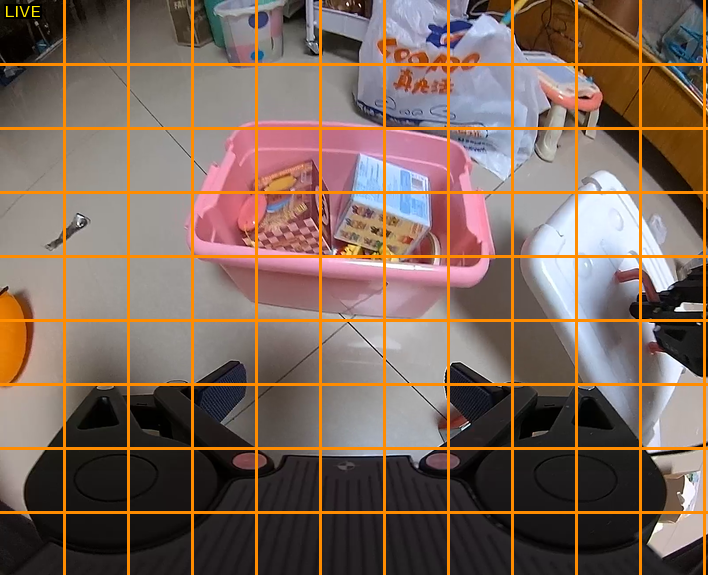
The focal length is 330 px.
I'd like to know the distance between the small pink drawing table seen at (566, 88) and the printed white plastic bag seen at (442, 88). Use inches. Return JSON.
{"result_in": 12.7}
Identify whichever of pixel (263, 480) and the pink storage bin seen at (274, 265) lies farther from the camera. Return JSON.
{"result": "pink storage bin seen at (274, 265)"}
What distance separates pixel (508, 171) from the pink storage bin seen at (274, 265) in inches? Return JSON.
{"result_in": 19.9}
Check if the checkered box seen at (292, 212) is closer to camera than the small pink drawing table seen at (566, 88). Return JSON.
{"result": true}
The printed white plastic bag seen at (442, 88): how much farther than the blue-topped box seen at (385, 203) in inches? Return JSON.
{"result_in": 5.0}
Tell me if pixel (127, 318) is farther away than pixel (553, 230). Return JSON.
{"result": true}
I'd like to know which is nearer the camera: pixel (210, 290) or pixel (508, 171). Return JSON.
{"result": "pixel (210, 290)"}
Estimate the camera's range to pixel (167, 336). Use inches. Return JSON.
{"result_in": 15.2}
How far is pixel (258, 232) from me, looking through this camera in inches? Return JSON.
{"result_in": 13.4}
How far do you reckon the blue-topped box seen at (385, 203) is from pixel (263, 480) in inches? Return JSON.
{"result_in": 12.6}
